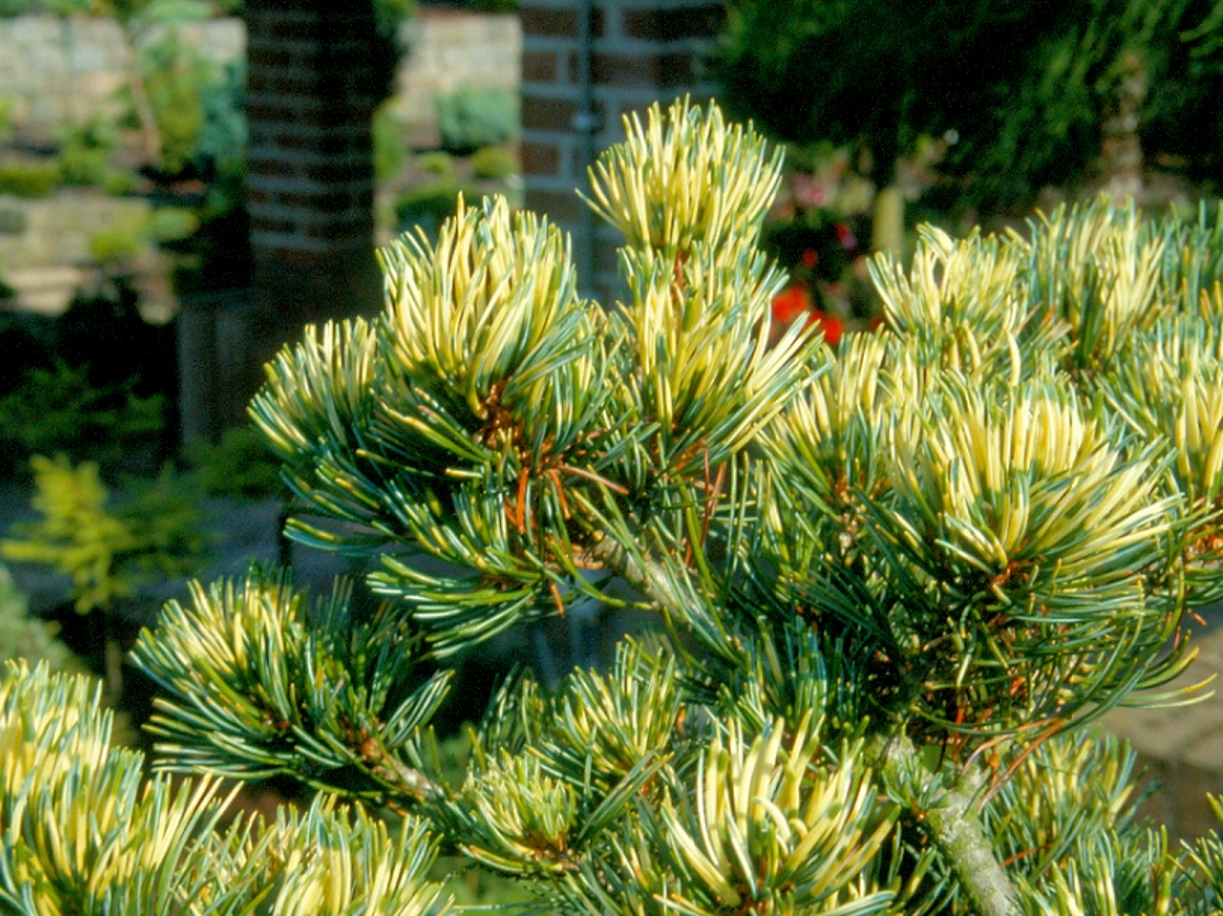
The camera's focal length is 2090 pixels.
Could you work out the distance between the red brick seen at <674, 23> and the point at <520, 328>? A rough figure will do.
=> 1.4 meters.
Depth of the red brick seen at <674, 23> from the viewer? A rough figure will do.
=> 4.1 meters.
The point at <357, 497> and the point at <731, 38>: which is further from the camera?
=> The point at <731, 38>.
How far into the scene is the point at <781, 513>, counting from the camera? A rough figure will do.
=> 2.9 meters.
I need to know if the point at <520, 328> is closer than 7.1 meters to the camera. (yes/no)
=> Yes.
